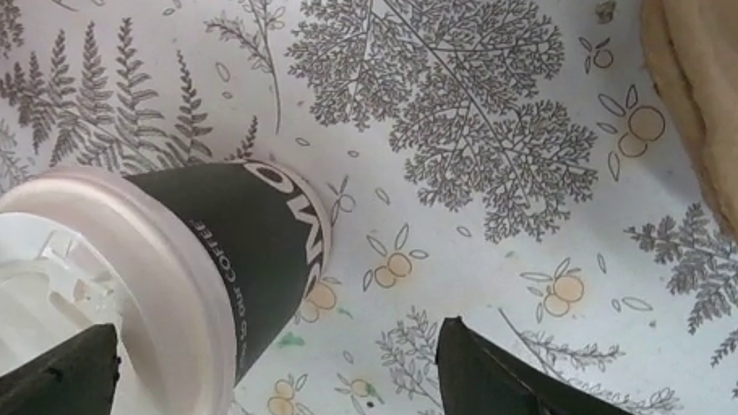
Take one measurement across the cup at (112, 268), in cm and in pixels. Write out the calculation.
Real size ≈ 8.2 cm
Edge pixels: (3, 196), (254, 361)
Apparent size = √((254 - 3)² + (361 - 196)²) = 300 px
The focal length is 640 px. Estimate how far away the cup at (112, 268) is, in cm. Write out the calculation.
Depth = focal length × real size / apparent size = 640 × 8.2 / 300 = 17.5 cm
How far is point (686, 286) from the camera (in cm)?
20.7
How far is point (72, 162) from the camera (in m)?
0.303
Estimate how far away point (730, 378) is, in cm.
20.9
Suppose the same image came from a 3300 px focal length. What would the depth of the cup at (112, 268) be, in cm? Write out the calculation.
Depth = focal length × real size / apparent size = 3300 × 8.2 / 300 = 90.2 cm
